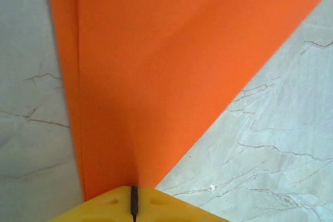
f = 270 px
For a straight-on approach to the folded paper located at column 176, row 53, shift the end effector 0.01 metres right and 0.05 metres up.
